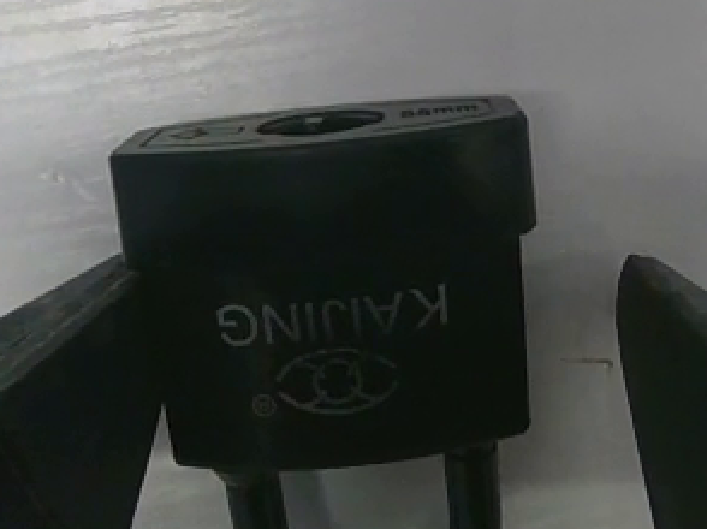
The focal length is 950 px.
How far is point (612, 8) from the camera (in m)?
0.146
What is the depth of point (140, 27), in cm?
14.5
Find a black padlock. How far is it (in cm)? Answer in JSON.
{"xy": [328, 251], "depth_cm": 12.2}
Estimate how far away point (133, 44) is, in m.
0.145
